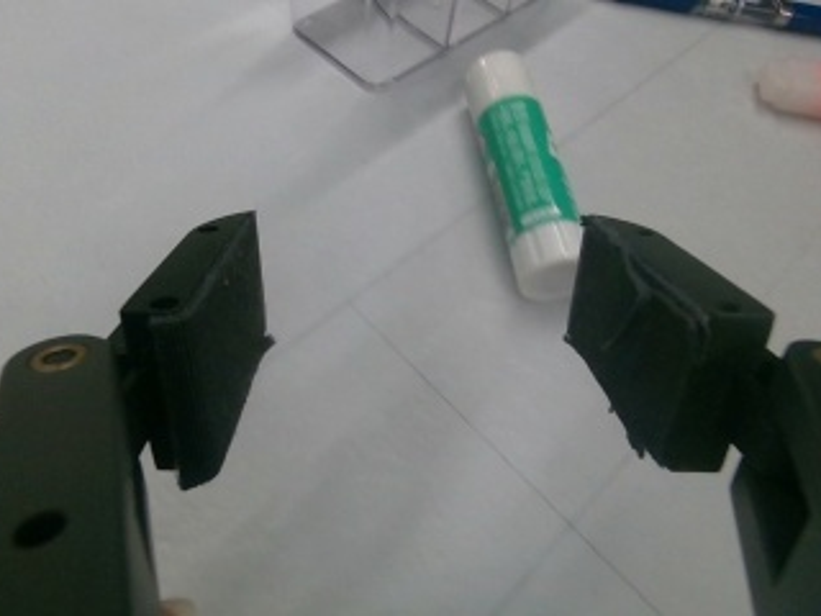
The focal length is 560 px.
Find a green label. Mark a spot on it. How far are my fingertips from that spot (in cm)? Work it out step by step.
Where the fingertips would meet: at (406, 284), depth ~ 10.8 cm
Green label: at (527, 175), depth ~ 18.2 cm
Forward = object depth - fingertip depth = 18.2 - 10.8 = 7.4 cm
Right of the fingertips ~ 4.3 cm
Down from the fingertips ~ -3.9 cm
Total distance = sqrt(forward**2 + right**2 + down**2) = sqrt(7.4**2 + 4.3**2 + (-3.9)**2) = 9.4 cm
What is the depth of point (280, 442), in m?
0.158
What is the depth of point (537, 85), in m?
0.239
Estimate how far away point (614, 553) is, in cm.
14.8
